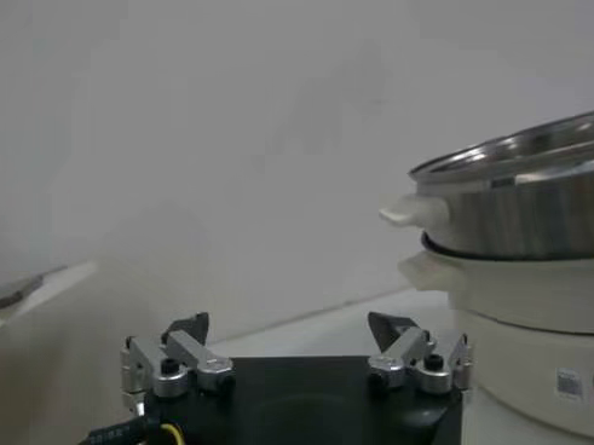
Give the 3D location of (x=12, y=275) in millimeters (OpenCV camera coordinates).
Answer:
(-535, 99, 704)

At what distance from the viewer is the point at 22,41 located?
65.7 centimetres

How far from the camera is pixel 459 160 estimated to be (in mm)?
488

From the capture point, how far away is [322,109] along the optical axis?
0.677 m

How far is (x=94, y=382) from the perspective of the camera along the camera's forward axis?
2.388ft

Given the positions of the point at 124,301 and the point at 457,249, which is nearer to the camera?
the point at 457,249

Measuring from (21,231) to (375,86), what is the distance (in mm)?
683

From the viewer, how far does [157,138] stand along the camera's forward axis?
679mm

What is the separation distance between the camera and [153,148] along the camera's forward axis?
2.232ft

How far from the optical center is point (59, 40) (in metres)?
0.658

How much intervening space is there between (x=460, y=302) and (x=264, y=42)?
51.5 cm

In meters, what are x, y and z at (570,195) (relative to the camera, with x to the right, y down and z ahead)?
(0.169, -0.017, 0.261)

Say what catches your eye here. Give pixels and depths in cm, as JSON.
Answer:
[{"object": "steamer", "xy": [543, 206], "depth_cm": 27.2}]

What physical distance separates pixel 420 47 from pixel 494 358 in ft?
1.684

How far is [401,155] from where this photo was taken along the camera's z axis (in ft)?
2.255

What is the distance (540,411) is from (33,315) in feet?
2.590

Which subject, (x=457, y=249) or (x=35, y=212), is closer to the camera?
(x=457, y=249)

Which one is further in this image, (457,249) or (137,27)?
(137,27)
